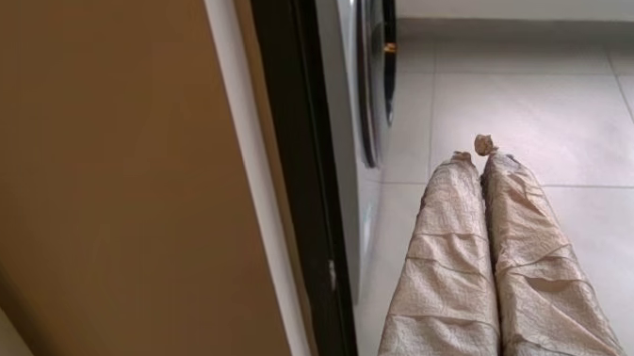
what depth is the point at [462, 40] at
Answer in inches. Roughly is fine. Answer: 84 in
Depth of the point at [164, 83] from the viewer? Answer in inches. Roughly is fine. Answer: 19 in
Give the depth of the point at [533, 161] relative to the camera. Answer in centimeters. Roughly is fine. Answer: 157 cm
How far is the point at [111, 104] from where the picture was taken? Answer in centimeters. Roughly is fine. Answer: 50 cm
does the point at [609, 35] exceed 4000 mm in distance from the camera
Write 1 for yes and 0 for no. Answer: 0
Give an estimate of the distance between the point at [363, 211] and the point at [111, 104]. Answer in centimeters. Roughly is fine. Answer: 68 cm
